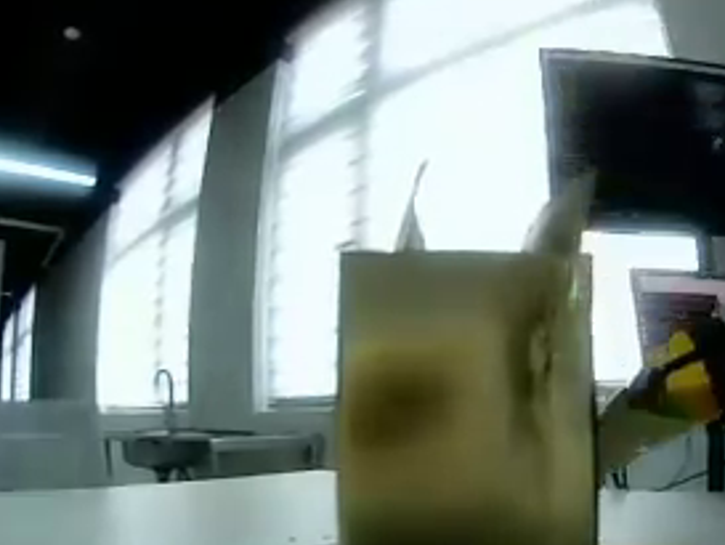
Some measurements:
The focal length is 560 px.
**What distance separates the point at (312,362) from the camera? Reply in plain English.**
Looks like 8.3 feet.

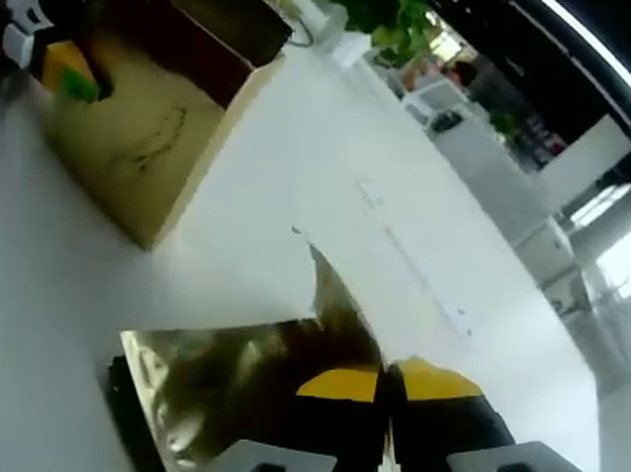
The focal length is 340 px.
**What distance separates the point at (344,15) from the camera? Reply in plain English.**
Looks like 2.5 feet.

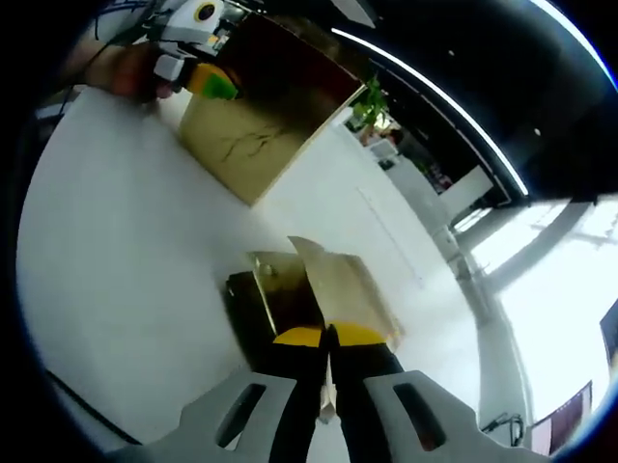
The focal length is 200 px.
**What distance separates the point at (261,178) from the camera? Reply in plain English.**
Looks like 0.6 feet.

